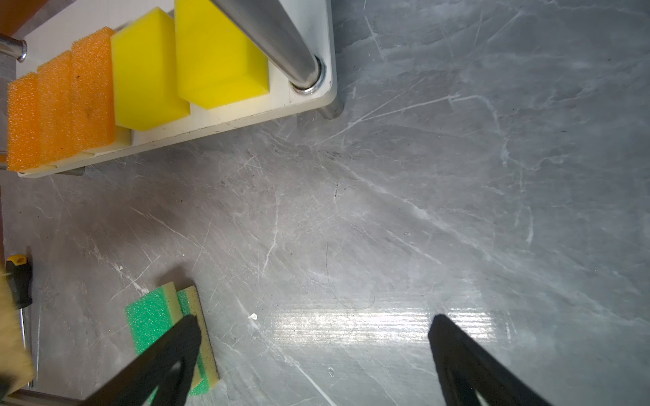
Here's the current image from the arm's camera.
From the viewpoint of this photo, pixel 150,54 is 0.205 metres away.
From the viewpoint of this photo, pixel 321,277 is 0.240 metres away.
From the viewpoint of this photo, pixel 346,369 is 0.229 metres away.
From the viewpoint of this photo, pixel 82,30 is 0.290 metres away.
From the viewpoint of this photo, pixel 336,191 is 0.236 metres away.
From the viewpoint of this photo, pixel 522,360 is 0.180 metres away.
